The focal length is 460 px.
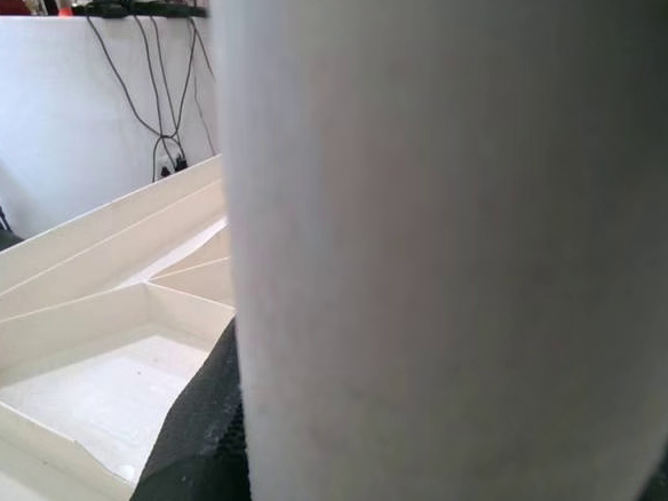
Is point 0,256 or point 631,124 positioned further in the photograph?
point 0,256

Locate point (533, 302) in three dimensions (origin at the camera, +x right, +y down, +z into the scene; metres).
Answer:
(0.021, 0.006, 0.049)

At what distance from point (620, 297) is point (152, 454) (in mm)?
60

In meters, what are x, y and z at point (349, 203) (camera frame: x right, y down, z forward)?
(0.002, -0.005, 0.048)

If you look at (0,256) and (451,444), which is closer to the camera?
(451,444)

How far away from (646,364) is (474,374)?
2.1 centimetres

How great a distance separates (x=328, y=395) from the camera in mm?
56

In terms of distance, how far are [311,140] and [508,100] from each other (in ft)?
0.063

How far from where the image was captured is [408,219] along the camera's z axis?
0.155 ft

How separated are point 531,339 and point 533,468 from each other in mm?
19

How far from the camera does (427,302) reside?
0.163 feet

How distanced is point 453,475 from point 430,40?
50 mm

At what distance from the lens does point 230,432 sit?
0.209 ft

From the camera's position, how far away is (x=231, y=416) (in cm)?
6.4

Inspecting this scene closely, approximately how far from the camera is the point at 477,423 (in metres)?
0.054

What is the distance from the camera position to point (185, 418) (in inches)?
2.49

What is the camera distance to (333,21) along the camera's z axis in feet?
0.143

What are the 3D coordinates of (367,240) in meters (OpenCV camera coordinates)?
(0.004, -0.001, 0.049)

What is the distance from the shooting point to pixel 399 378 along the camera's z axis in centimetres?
5.3
